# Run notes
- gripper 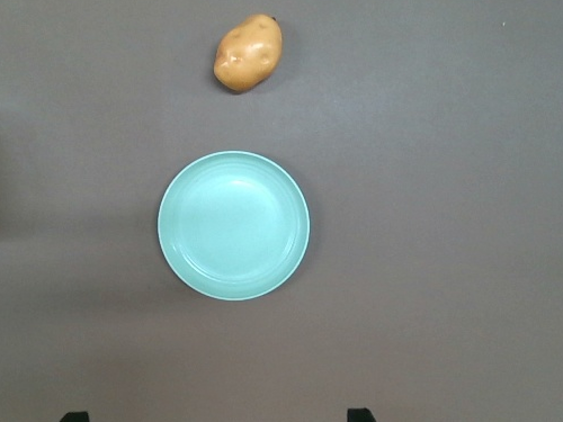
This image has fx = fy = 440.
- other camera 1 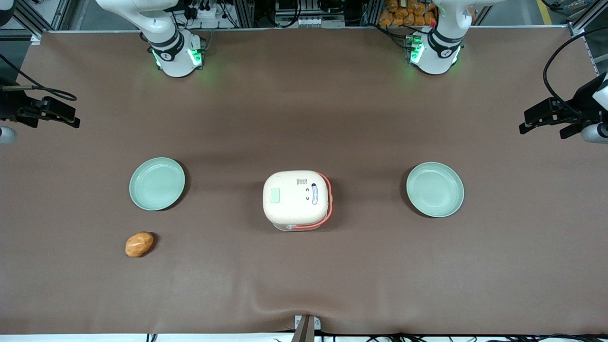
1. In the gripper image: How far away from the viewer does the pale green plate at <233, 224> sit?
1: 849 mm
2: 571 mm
2
